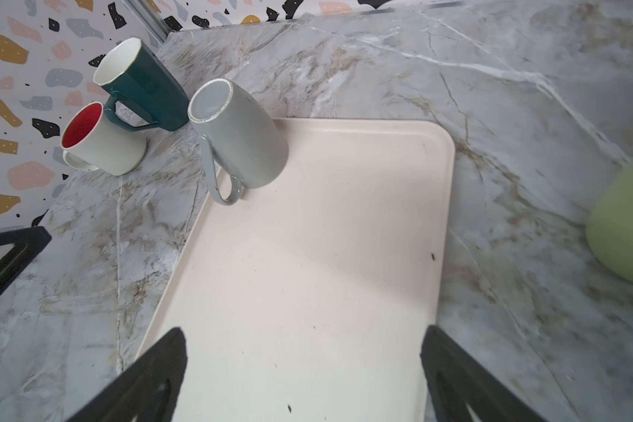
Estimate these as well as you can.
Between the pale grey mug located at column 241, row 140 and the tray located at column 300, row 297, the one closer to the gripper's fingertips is the tray.
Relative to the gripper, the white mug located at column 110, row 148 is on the left.
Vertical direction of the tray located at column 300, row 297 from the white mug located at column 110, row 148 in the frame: down
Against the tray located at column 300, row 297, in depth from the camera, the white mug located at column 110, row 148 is farther.
